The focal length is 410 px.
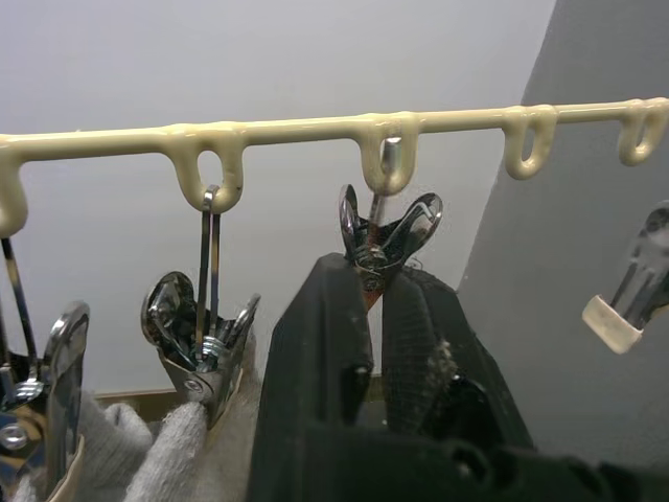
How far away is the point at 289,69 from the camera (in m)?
0.73

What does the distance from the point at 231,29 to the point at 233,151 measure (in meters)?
0.68

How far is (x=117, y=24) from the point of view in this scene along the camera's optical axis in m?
0.64

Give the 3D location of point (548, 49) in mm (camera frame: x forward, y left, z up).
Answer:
(792, -415, 391)

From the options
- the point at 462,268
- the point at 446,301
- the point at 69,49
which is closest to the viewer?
the point at 446,301

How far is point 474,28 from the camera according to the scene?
0.78m

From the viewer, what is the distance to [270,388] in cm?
6.8

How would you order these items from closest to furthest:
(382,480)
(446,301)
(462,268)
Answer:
(382,480) → (446,301) → (462,268)

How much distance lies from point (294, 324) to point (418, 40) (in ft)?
2.66

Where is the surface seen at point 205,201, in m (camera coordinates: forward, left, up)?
(0.118, 0.037, 0.014)

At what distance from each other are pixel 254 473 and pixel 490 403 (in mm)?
37

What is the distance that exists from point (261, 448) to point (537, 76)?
957 mm

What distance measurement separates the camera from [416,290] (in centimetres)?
8.3

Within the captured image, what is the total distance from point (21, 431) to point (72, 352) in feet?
0.10

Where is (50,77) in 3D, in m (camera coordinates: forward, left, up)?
(0.643, 0.449, 0.273)

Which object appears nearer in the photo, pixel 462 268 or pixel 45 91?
pixel 45 91

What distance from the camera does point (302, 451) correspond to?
52 mm

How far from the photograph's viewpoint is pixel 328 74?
74.7cm

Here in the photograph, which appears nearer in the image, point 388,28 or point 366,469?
point 366,469

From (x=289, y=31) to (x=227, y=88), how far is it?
144 mm

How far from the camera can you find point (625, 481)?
51 mm

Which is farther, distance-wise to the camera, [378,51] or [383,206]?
[378,51]

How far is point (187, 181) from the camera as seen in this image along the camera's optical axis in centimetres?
11.1
